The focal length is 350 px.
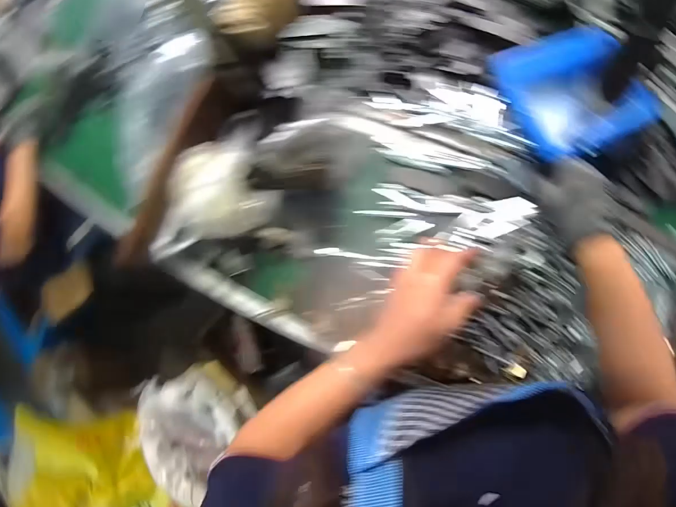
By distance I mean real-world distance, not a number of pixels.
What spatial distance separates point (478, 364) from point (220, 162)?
1.248ft

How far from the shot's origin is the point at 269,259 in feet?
1.42

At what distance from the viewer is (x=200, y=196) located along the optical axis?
1.207ft

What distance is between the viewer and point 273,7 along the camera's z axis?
35.6cm

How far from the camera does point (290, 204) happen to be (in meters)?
0.51

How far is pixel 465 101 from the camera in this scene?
1.311 feet

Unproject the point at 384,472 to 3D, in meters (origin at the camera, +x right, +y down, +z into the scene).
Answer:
(0.028, 0.141, 0.191)

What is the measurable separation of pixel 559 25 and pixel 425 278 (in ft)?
1.53

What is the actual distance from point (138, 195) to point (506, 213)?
453 millimetres

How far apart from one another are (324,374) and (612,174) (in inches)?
16.82

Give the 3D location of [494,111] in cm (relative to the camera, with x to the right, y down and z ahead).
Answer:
(20.0, -18.0, 39.0)

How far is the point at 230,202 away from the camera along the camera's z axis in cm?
37.9

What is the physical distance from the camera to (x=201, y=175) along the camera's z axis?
1.213 ft

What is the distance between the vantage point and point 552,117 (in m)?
0.32

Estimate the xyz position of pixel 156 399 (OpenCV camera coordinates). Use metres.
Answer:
(-0.417, 0.340, 0.675)

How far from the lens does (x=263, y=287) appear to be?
429mm
